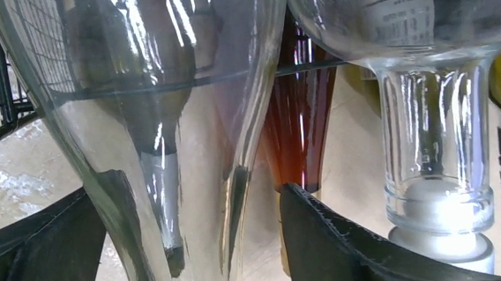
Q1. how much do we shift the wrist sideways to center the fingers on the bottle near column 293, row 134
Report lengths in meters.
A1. Roughly 0.055 meters right for the bottle near column 293, row 134.

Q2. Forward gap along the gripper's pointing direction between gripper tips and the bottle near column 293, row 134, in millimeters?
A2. About 68 millimeters along the axis.

